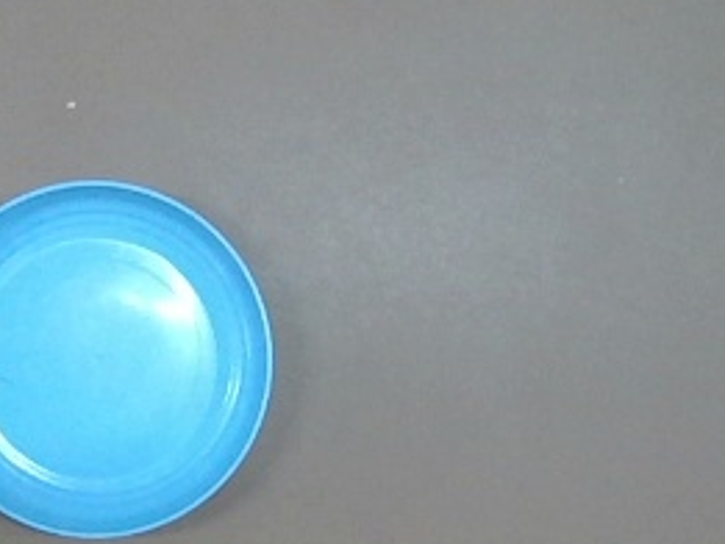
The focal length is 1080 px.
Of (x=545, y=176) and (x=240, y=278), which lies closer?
(x=240, y=278)

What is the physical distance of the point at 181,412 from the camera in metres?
0.60

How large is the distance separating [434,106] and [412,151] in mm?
28

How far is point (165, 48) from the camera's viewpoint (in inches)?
24.20

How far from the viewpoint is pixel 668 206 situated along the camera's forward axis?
65.2 centimetres

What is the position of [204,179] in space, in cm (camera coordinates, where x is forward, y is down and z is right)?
(61.4, -5.2, -9.0)

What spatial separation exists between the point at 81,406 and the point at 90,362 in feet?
0.08

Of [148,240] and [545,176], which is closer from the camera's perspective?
[148,240]

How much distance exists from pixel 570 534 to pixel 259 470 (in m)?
0.18

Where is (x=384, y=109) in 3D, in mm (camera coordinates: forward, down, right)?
(631, -90, 10)

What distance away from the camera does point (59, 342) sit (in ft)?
1.93

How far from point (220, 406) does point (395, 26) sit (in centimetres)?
23.5

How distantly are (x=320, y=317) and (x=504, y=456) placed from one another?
133mm

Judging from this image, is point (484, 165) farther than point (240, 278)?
Yes

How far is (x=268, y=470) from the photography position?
610 mm

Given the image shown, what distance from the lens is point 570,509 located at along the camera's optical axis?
0.63m

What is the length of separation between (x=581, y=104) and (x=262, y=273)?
0.20 meters

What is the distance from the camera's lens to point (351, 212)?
625mm

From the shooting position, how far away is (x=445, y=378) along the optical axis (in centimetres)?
62.8

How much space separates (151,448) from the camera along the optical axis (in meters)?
0.59

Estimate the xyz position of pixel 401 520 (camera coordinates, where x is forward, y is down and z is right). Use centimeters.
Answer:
(61.9, 14.4, 2.2)
